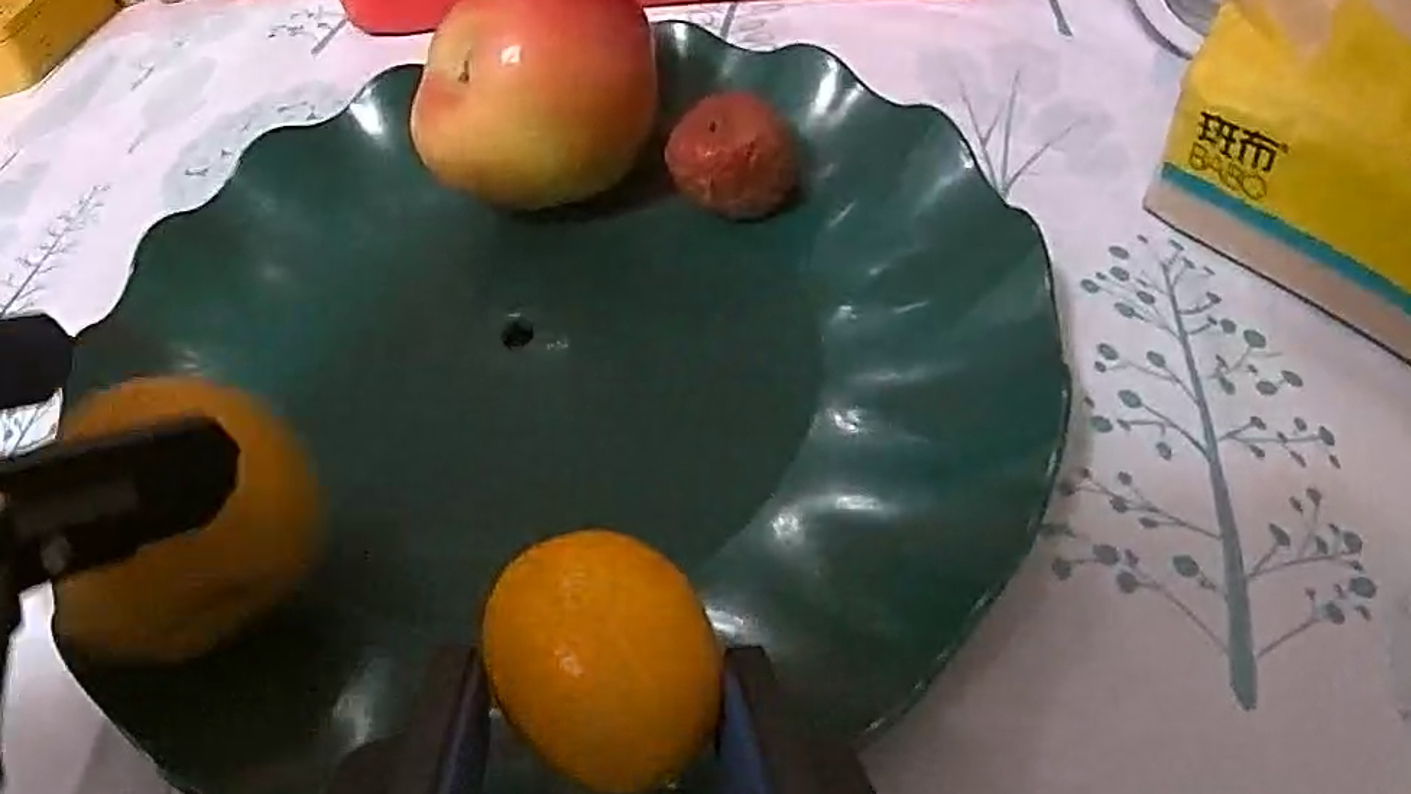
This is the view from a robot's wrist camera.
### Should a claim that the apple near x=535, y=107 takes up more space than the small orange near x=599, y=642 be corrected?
no

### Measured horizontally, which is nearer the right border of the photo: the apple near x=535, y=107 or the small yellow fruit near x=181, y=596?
the apple

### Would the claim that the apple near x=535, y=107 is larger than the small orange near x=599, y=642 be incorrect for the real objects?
no

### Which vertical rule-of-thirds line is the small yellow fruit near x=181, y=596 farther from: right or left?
right

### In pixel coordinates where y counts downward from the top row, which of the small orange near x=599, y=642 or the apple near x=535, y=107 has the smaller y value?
the apple

